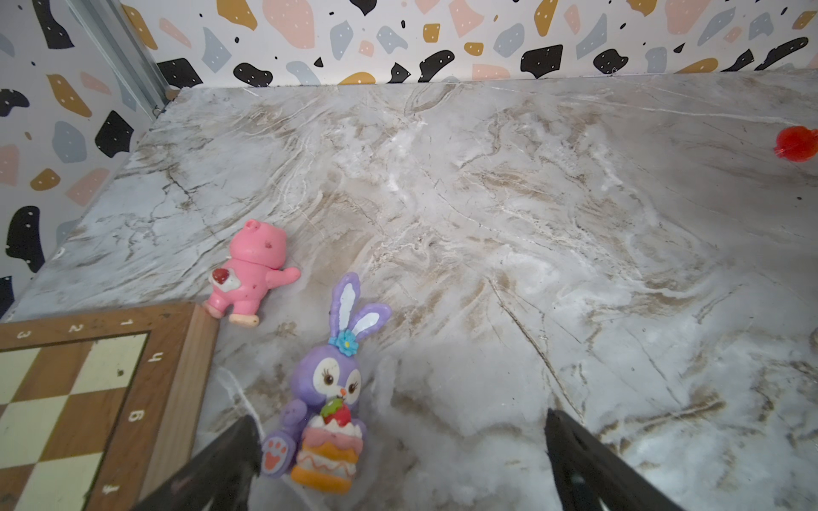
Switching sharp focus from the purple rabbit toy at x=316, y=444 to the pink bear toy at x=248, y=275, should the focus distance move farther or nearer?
farther
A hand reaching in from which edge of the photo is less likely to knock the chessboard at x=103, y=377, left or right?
right
